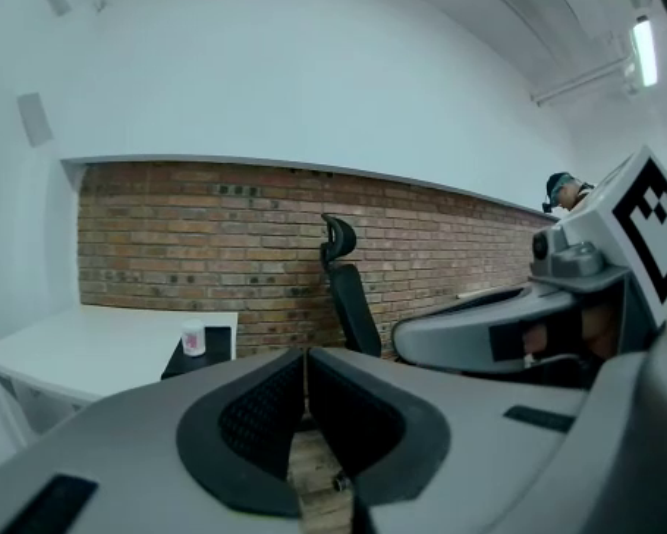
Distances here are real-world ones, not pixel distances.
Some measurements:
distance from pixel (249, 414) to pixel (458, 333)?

10.3 cm.

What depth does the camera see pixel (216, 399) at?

6.2 cm.

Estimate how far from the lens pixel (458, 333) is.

10.9 cm.

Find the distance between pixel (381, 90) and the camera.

95.8 cm.

